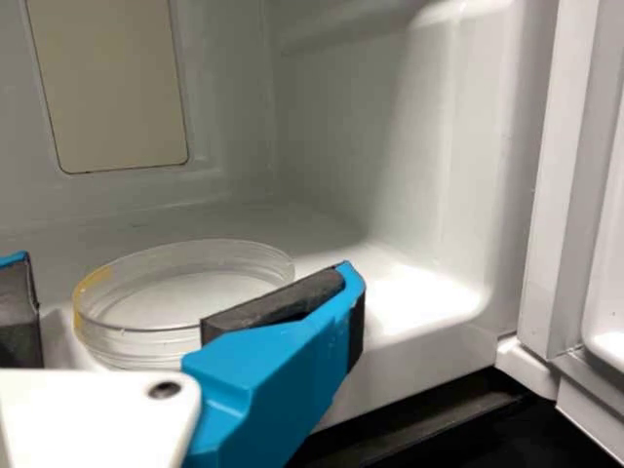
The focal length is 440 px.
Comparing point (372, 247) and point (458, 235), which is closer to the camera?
point (458, 235)

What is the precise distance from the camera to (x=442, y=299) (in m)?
0.21

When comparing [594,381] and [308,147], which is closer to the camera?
[594,381]

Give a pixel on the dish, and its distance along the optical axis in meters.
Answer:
(160, 309), 0.207 meters

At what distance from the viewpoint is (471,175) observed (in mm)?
194

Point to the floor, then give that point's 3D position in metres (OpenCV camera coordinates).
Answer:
(420, 292), at (0.056, 0.031, 0.217)

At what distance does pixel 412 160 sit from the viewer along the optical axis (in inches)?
9.17

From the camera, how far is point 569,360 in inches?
6.70

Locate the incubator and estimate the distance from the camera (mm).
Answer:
(428, 156), 220 mm

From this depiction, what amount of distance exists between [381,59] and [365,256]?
0.11 metres

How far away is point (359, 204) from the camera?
0.30 metres

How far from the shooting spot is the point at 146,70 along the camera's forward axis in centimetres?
37.3

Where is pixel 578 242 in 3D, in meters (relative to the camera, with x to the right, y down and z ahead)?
(0.098, 0.004, 0.159)

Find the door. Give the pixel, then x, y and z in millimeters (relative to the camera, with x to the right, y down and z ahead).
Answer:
(561, 195), at (94, -13, 163)

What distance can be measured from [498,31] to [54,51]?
0.33 metres

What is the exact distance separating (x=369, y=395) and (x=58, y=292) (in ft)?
0.60

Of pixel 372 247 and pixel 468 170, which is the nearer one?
pixel 468 170

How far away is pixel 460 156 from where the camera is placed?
0.20 metres

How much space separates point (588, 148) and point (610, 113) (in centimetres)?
1.3

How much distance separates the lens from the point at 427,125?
0.22 meters

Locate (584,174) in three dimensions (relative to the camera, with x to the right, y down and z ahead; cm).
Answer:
(9.5, -1.9, 15.2)
